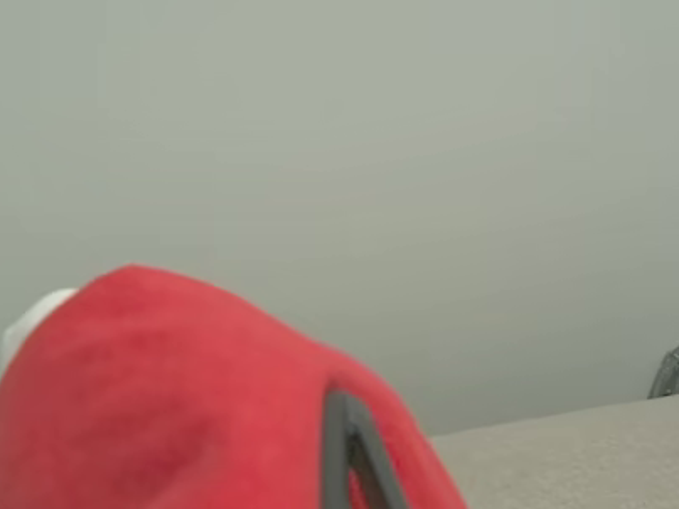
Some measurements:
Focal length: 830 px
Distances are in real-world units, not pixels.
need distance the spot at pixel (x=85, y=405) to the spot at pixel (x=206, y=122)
Approximately 596 mm.
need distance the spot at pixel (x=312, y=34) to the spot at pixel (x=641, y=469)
Approximately 415 mm.
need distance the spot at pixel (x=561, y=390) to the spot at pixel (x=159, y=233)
Approximately 633 mm.
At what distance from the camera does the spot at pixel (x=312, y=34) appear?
Approximately 686 mm.
